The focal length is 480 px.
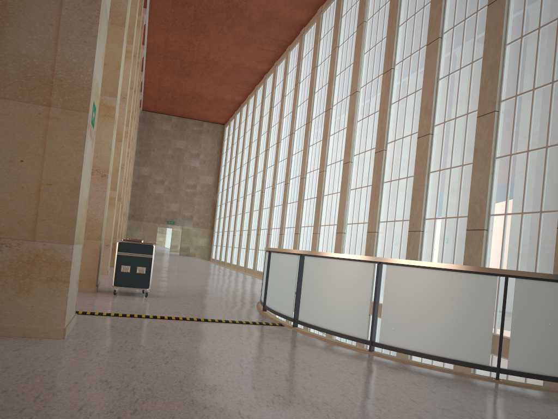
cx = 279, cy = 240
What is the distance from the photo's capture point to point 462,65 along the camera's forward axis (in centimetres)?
1612

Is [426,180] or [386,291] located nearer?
[386,291]

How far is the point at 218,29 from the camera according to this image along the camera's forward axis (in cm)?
3505

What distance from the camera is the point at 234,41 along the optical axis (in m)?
36.9

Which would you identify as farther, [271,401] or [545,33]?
[545,33]

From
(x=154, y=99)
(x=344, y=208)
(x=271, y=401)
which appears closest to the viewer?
(x=271, y=401)

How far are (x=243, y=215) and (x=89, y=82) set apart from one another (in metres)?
38.3

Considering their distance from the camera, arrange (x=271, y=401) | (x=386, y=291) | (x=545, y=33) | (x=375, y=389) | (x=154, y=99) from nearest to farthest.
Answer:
(x=271, y=401) → (x=375, y=389) → (x=386, y=291) → (x=545, y=33) → (x=154, y=99)

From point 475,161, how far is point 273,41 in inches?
1006

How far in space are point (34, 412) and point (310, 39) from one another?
105 ft

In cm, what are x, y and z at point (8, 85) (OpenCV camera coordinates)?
(-405, -233, 722)

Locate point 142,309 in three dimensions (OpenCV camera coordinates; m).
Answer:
(-3.21, 1.61, 11.34)

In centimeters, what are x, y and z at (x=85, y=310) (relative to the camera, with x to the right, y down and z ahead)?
(-415, 149, 1033)

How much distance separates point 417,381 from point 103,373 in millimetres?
4347

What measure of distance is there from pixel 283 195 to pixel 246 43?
1264 cm

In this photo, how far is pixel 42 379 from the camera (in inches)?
210

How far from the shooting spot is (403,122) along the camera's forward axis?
1941cm

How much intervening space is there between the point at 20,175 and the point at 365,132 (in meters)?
17.8

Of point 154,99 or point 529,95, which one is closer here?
point 529,95

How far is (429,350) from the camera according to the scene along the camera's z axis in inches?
323

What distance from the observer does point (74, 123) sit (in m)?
7.46

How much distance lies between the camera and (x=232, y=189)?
5252 centimetres

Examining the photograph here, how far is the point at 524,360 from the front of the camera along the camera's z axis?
7.51 meters
